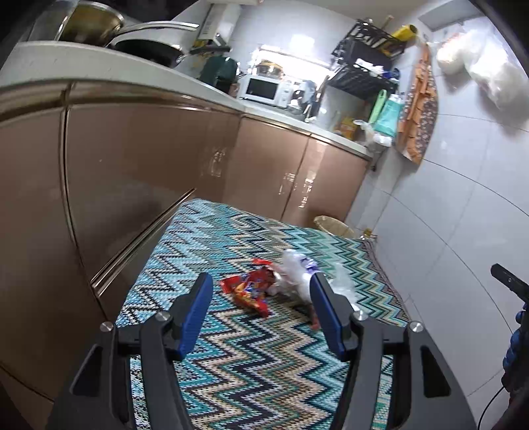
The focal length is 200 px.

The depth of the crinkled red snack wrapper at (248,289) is 30 centimetres.
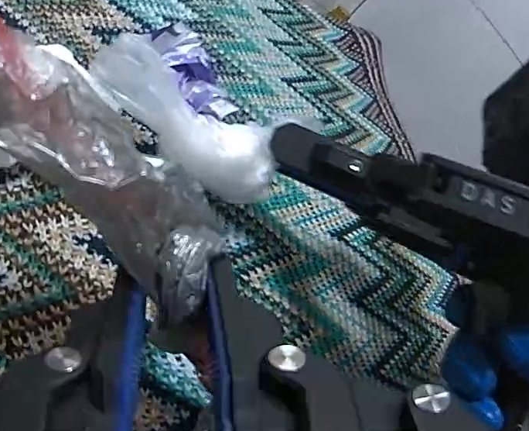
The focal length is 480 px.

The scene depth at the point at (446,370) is 21 centimetres.
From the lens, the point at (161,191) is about 10 centimetres away.
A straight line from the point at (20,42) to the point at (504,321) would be 20 centimetres long.
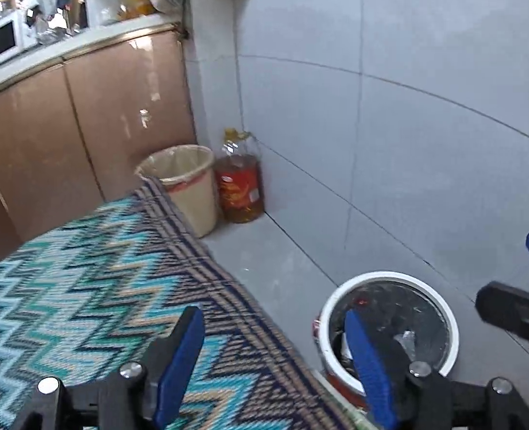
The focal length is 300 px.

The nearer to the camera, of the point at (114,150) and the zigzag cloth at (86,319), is the zigzag cloth at (86,319).
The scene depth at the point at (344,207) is 70 centimetres.
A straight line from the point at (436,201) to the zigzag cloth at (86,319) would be 53 centimetres long.
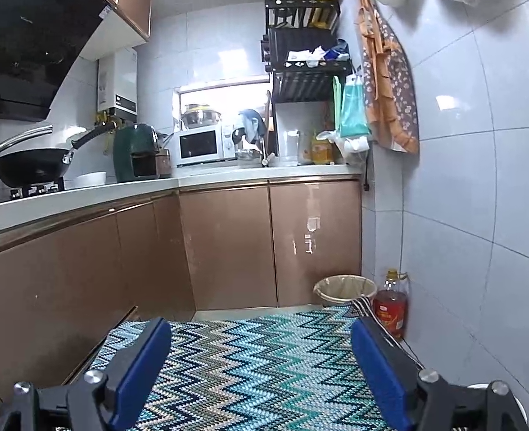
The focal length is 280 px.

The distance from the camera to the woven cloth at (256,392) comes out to 36 centimetres.
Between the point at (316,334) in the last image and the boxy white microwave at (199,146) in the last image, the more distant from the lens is the boxy white microwave at (199,146) in the last image.
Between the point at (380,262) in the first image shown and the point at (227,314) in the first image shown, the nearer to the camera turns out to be the point at (227,314) in the first image shown.
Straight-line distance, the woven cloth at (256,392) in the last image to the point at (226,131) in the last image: 166 centimetres.
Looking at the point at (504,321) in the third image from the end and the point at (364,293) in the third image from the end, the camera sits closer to the point at (504,321) in the third image from the end.
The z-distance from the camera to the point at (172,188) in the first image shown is 56 centimetres.
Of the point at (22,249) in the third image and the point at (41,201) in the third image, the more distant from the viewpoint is the point at (41,201) in the third image.
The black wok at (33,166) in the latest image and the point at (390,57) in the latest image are 133 centimetres apart.
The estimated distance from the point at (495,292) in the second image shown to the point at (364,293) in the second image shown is 10 centimetres.
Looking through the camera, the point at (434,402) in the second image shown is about 7 centimetres away.
